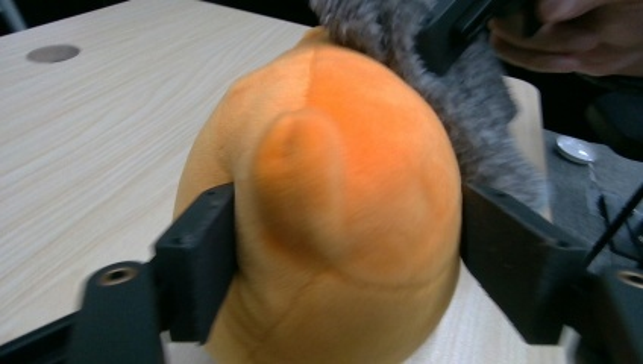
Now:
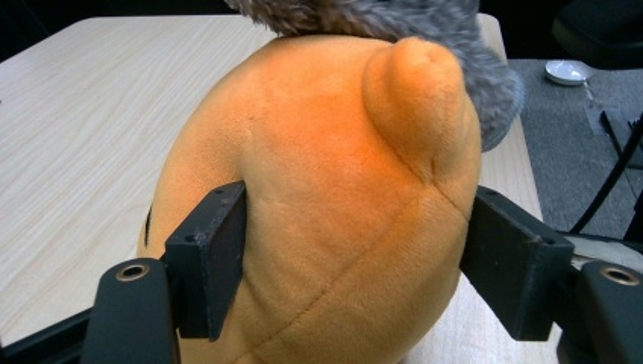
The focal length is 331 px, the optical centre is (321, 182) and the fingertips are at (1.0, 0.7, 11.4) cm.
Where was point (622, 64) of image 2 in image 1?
[639, 156]
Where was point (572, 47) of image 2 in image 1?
[602, 132]
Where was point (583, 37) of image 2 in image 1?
[612, 125]
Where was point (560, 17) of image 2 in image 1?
[596, 105]
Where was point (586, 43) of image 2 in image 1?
[612, 131]
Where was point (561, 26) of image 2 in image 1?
[596, 112]
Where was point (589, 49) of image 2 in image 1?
[614, 136]
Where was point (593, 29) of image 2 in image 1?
[623, 121]
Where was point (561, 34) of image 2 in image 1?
[595, 118]
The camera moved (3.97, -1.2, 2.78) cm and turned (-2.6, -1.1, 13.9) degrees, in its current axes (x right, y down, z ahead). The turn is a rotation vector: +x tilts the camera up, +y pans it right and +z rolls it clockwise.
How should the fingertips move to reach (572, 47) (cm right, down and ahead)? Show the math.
In image 1: (602, 132)
Lens distortion: small
Without the rotation = (602, 132) rotated by (2.6, 1.1, -13.9) degrees = (594, 47)
Parallax in x = 594 - 572 = 22 px
Pixels from centre = 594 - 321 = 273 px
Depth = (focal length × move right - pixels from centre × move ahead) / parallax = (331 × 3.97 - 273 × 2.78) / 22 = (1314.07 - 758.94) / 22 = 555.13 / 22 = 25.2 cm
Right of the camera ≈ 19.4 cm
Down from the camera ≈ -10.4 cm
Offset = (right, down, depth) - fingertips = (19.4, -10.4, 25.2) - (1.0, 0.7, 11.4) = (18.4, -11.1, 13.8) cm
Between the fingers? no
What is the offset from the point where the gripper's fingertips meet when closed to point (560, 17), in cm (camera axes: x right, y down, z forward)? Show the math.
In image 1: (596, 105)
Lens distortion: small
Without the rotation = (596, 105) rotated by (2.6, 1.1, -13.9) degrees = (582, 21)
Parallax in x = 582 - 560 = 22 px
Pixels from centre = 582 - 321 = 261 px
Depth = (focal length × move right - pixels from centre × move ahead) / parallax = (331 × 3.97 - 261 × 2.78) / 22 = (1314.07 - 725.58) / 22 = 588.49 / 22 = 26.7 cm
Right of the camera ≈ 19.5 cm
Down from the camera ≈ -13.5 cm
Offset = (right, down, depth) - fingertips = (19.5, -13.5, 26.7) - (1.0, 0.7, 11.4) = (18.5, -14.2, 15.3) cm
Between the fingers? no
